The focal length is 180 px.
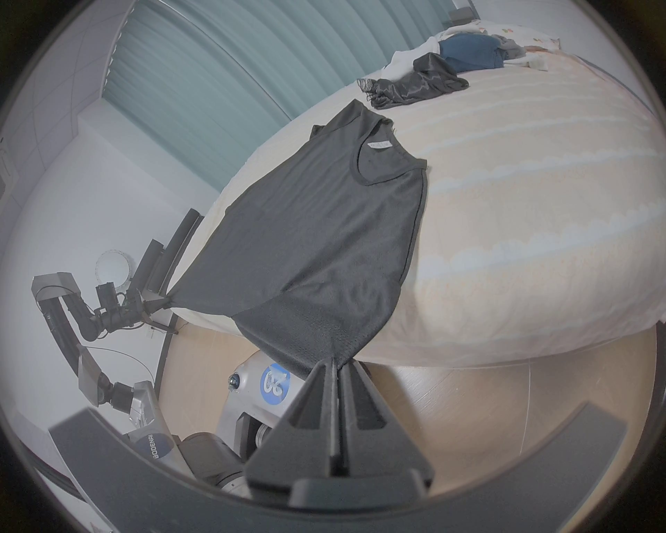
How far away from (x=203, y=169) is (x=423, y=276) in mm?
2903

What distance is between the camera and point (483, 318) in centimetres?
10.1

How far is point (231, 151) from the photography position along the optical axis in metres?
1.74

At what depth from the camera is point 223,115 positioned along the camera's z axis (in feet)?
4.36

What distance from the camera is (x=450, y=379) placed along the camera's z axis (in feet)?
1.17

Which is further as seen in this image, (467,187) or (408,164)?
(408,164)

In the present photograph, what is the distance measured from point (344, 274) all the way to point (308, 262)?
5.1 cm

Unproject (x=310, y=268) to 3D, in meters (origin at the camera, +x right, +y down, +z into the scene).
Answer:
(-0.022, 0.002, 0.181)

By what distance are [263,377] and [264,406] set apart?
0.218 feet

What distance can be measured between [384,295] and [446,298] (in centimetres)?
4.4

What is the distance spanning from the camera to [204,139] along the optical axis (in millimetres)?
1552

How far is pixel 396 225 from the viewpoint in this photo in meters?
0.14

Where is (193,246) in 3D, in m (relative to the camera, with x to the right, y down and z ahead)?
(-0.675, -0.094, 0.739)

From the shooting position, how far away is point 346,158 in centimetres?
25.8

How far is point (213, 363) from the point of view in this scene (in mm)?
1012

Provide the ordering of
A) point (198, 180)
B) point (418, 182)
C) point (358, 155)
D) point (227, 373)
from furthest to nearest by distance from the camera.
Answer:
point (198, 180)
point (227, 373)
point (358, 155)
point (418, 182)

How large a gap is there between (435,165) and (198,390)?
170.7 cm

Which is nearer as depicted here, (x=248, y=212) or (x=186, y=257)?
(x=248, y=212)

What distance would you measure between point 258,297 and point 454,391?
0.49 meters

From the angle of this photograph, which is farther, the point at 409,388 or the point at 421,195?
the point at 409,388

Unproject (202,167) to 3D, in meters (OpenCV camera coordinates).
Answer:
(-1.759, -1.328, 1.911)

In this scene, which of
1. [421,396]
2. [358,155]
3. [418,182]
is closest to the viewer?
[418,182]

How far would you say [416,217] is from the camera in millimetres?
140
